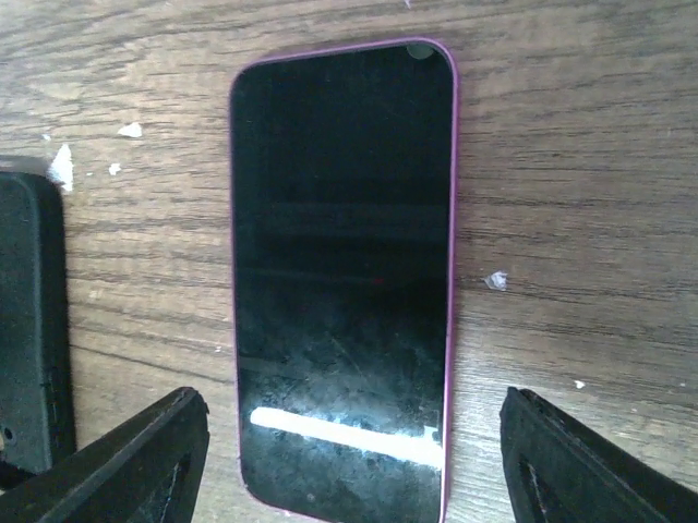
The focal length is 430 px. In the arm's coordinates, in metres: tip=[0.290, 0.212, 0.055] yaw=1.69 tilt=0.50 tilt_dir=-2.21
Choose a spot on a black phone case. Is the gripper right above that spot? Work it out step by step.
Black phone case: pixel (37, 427)
Spot straight below the gripper: (392, 370)
Gap right in the image: about -0.167 m
Gap up in the image: about -0.051 m
Image right, in the arm's axes = (cos(yaw), sin(yaw)) = (cos(1.69), sin(1.69)) = (-0.119, 0.993)
Image up, in the arm's axes = (-sin(yaw), cos(yaw)) = (-0.993, -0.119)
Move = gap right * image right + gap up * image up = -0.167 * (-0.119, 0.993) + (-0.051) * (-0.993, -0.119) = (0.071, -0.160) m
New position = tip + move = (0.290, 0.212) + (0.071, -0.160) = (0.361, 0.052) m
Length of the move = sqrt(0.071^2 + (-0.160)^2) = 0.175 m
Lined up (within 0.02 m)? 0.175 >= 0.02, so no
